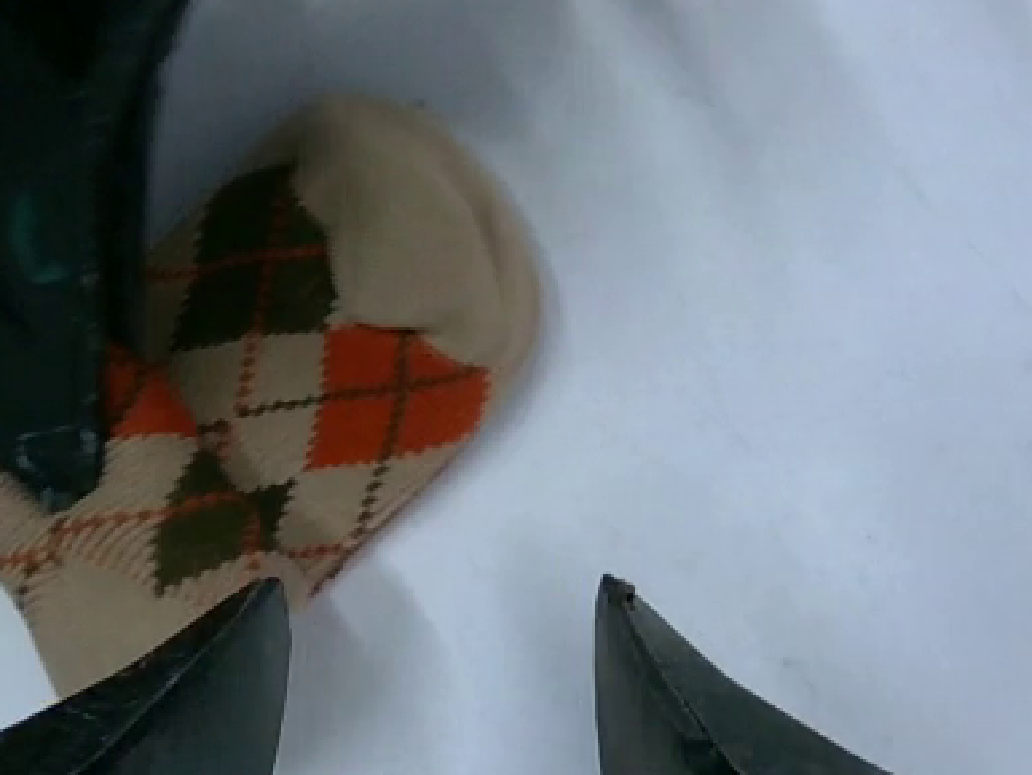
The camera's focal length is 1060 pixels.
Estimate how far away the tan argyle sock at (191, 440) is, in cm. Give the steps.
True size ~ 12.3 cm
Edges: (3, 584), (505, 202)
Size in the image = sqrt((505 - 3)**2 + (584 - 202)**2) = 631 px
Distance = focal length * true size / size in the image = 1060 * 12.3 / 631 = 20.7 cm
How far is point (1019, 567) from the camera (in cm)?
23.7
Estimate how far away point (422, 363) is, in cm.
21.9
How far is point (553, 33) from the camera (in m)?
0.22
